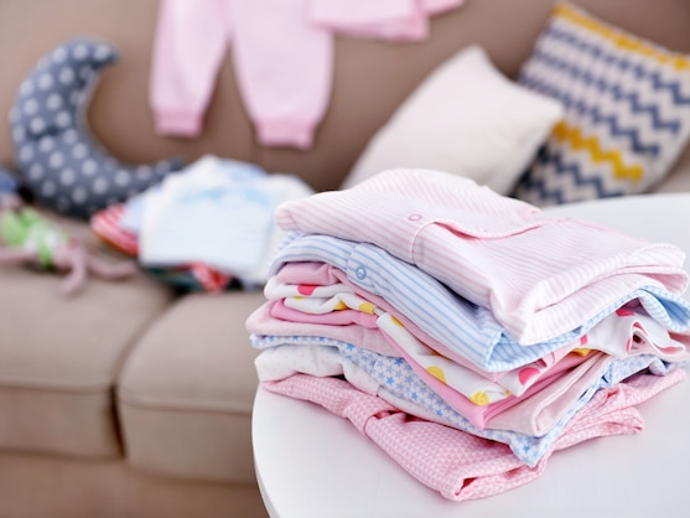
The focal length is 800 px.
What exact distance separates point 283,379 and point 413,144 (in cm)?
76

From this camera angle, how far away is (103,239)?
165 centimetres

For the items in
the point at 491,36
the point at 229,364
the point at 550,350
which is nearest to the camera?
the point at 550,350

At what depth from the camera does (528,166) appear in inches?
58.5

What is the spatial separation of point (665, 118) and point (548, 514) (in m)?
0.92

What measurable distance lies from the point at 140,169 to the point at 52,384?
2.01 ft

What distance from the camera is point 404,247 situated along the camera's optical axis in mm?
696

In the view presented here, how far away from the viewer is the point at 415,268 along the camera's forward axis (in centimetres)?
70

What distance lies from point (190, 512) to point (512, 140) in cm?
86

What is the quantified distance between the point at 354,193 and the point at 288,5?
3.61 feet

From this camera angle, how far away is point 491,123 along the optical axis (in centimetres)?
141

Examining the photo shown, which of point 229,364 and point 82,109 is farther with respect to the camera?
point 82,109

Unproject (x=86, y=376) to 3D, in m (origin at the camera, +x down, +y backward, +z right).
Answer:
(0.19, -1.33, -0.43)

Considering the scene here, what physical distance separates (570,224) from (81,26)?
146 centimetres

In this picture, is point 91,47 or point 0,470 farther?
point 91,47

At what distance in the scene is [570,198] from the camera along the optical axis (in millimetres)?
1401

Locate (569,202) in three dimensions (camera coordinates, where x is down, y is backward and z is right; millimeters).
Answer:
(-98, -1399, 392)

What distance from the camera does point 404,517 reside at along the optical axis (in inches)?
24.7

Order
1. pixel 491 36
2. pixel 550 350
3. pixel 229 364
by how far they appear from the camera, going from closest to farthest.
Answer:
pixel 550 350 < pixel 229 364 < pixel 491 36

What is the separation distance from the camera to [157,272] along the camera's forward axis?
5.11ft

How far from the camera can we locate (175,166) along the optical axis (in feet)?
5.86

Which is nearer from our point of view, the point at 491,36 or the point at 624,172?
the point at 624,172

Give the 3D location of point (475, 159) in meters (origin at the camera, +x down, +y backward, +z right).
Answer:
(-0.17, -1.39, 0.23)
